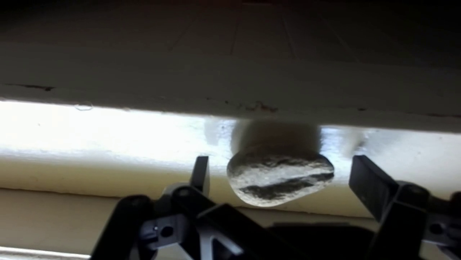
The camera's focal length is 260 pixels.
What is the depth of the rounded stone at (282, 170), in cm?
14.4
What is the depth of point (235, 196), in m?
0.20
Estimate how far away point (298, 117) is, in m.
0.15
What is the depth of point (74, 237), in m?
0.18
